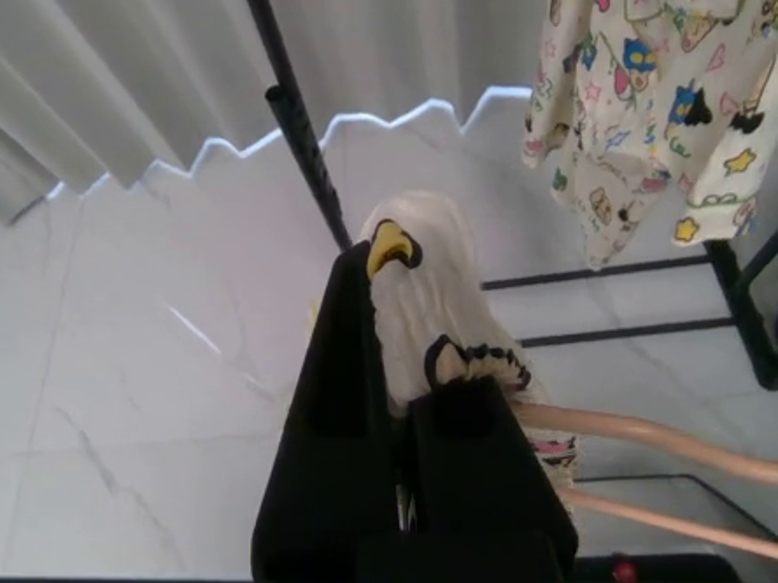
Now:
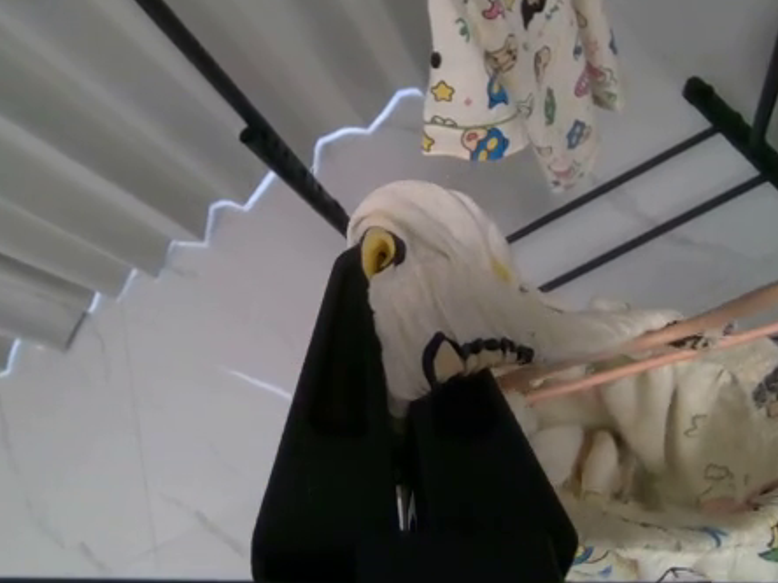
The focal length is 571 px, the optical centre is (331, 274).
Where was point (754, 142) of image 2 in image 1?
[738, 287]
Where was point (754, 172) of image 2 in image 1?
[726, 313]
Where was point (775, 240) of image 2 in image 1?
[720, 383]
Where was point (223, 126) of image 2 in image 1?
[253, 74]
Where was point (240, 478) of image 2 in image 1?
[138, 417]
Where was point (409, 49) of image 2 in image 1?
[460, 65]
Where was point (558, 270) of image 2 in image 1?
[515, 333]
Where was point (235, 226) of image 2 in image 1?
[224, 168]
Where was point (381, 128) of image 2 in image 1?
[401, 128]
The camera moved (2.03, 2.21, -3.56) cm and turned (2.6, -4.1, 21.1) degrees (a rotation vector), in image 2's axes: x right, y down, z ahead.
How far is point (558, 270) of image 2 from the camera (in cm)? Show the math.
Match in image 1: (515, 333)
Lens distortion: small
Corrected for the turn = (515, 333) rotated by (-2.6, 4.1, -21.1) degrees = (575, 281)
Disparity in x = 575 - 558 = 17 px
Pixels from centre = 575 - 331 = 244 px
Depth = (focal length · move right - pixels from centre · move ahead) / disparity = (571 · 2.03 - 244 · (-3.56)) / 17 = (1159.13 - (-868.64)) / 17 = 2027.77 / 17 = 119.3 cm
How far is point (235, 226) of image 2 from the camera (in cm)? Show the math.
Match in image 1: (224, 168)
Lens distortion: small
Corrected for the turn = (224, 168) rotated by (-2.6, 4.1, -21.1) degrees = (240, 232)
Disparity in y = 232 - 226 = 6 px, too small to triangulate
Depth by eye ≈ 162.0 cm
